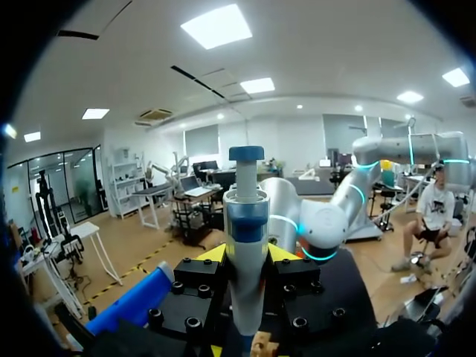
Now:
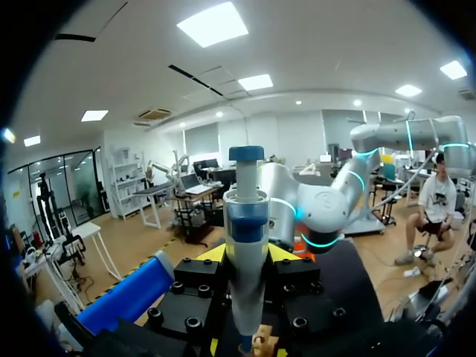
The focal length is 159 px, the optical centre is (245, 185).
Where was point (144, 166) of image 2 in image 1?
[144, 166]
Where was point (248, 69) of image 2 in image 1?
[250, 72]
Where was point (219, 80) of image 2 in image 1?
[221, 82]
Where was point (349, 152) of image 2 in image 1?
[348, 157]
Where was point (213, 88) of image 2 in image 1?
[215, 90]
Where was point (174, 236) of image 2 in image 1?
[172, 238]
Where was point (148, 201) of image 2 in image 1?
[147, 201]
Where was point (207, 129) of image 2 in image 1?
[208, 130]
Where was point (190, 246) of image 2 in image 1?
[187, 248]
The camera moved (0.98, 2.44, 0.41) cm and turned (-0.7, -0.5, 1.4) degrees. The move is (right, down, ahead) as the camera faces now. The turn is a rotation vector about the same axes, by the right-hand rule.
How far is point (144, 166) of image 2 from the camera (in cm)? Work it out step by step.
Same point in image 1: (144, 166)
Lens distortion: too large to triangulate
Estimated depth ≈ 425.0 cm
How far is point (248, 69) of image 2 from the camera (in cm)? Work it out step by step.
Same point in image 1: (250, 72)
Lens distortion: too large to triangulate
Estimated depth ≈ 210.3 cm
